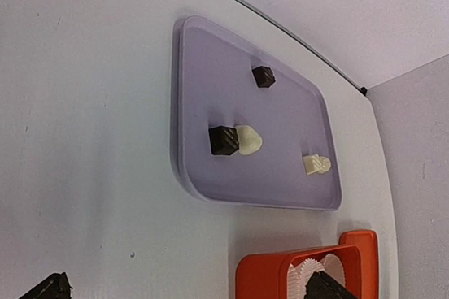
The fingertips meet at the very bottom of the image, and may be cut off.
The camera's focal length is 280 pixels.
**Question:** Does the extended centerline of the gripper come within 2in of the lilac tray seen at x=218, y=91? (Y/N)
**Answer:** Y

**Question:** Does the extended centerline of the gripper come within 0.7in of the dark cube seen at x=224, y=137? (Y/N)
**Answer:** N

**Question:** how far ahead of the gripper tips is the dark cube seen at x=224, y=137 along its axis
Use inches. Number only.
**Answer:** 7.3

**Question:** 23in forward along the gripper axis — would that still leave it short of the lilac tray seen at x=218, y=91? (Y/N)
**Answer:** N

